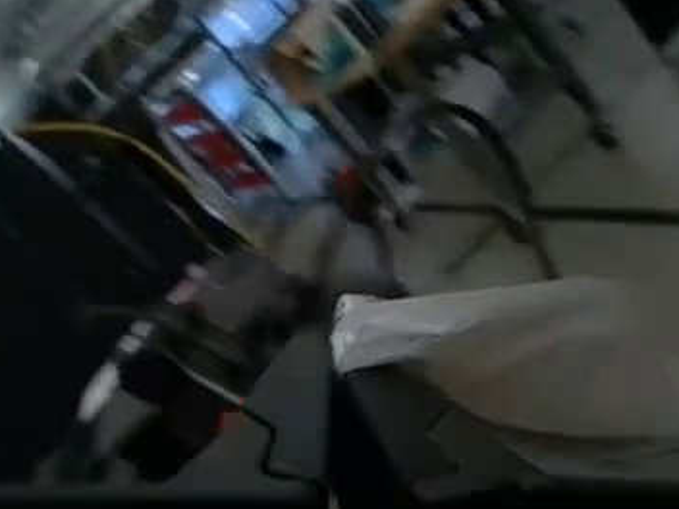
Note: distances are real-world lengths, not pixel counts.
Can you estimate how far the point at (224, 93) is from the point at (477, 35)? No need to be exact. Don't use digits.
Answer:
Two hundred fifty-two centimetres.
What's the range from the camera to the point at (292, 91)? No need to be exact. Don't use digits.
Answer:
Three hundred thirty-three centimetres.
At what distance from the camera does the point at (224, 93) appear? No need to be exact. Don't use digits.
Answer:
Four hundred eighty-two centimetres.
